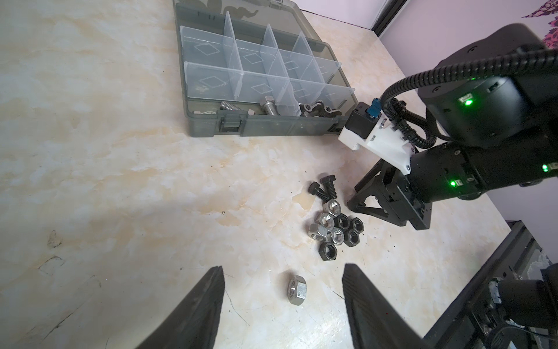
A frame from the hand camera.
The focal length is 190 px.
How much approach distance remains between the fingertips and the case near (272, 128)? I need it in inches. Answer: 8.6
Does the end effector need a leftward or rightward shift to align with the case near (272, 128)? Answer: left
